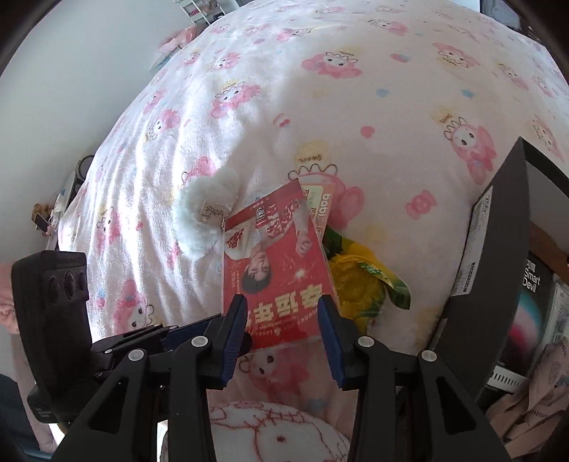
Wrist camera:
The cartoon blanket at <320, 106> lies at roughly 22.7 centimetres from the camera.
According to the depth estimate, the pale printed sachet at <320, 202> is 17.3 centimetres from the camera.
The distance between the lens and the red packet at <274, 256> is 16.6 centimetres.
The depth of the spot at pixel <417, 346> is 14.7 centimetres.
